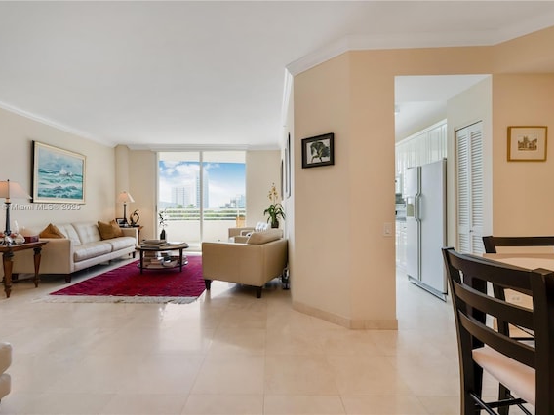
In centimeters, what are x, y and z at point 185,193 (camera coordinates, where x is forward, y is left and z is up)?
(762, 241, 37)

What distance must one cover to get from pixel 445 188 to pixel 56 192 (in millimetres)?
6213

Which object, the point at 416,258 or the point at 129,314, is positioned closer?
the point at 129,314

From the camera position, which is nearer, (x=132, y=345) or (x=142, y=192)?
(x=132, y=345)

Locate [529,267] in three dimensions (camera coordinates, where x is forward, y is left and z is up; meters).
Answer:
(1.25, -1.05, -0.25)

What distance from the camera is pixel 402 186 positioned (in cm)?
524

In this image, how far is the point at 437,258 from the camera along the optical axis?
3652 millimetres

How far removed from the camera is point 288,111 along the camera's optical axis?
398 cm

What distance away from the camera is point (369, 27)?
99.4 inches

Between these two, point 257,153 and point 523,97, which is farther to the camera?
point 257,153

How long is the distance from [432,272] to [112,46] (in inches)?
172

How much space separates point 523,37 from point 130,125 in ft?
18.6

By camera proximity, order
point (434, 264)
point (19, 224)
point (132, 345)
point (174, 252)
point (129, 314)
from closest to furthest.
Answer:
point (132, 345), point (129, 314), point (434, 264), point (19, 224), point (174, 252)

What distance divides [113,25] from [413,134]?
442 cm

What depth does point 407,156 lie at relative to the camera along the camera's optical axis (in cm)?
520

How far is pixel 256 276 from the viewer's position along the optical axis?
3544mm

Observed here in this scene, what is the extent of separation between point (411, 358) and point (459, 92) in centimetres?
265

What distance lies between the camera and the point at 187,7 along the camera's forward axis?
2197 mm

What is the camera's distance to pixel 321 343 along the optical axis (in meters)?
2.41

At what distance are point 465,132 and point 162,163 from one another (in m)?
6.72

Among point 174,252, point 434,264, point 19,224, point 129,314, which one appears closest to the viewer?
point 129,314

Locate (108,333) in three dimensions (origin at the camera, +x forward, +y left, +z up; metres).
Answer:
(2.55, 1.50, -1.12)

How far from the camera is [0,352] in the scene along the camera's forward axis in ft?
4.72
